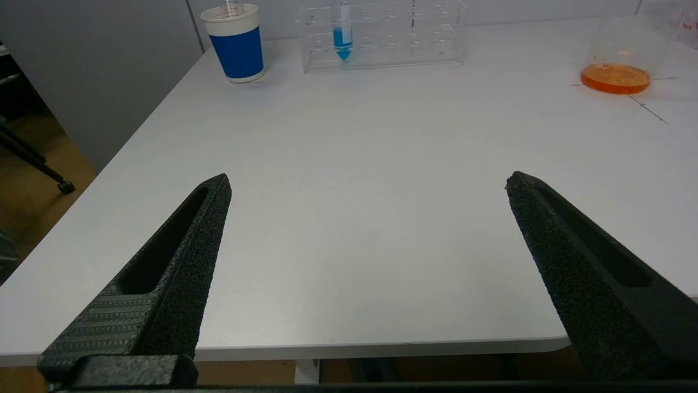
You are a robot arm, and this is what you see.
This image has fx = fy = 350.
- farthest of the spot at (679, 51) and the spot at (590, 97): The spot at (679, 51)
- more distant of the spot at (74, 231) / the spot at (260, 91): The spot at (260, 91)
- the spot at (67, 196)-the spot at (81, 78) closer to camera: The spot at (81, 78)
